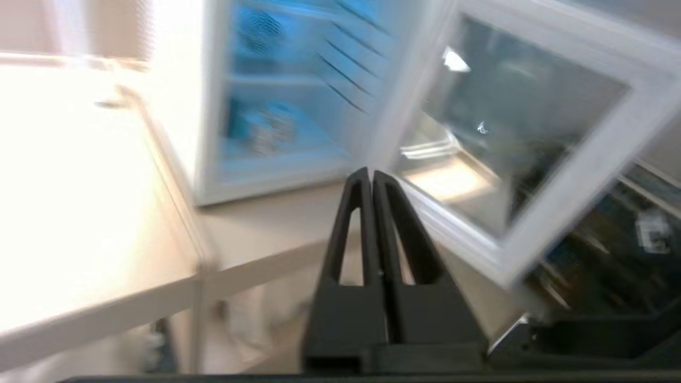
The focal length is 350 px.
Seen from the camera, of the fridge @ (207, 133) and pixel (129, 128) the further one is pixel (129, 128).
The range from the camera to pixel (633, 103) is 403 millimeters.
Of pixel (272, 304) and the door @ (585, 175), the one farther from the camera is pixel (272, 304).
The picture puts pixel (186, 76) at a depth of 482 millimeters.
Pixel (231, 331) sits 939 millimeters from the camera.
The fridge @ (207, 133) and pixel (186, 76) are 82 millimeters apart.
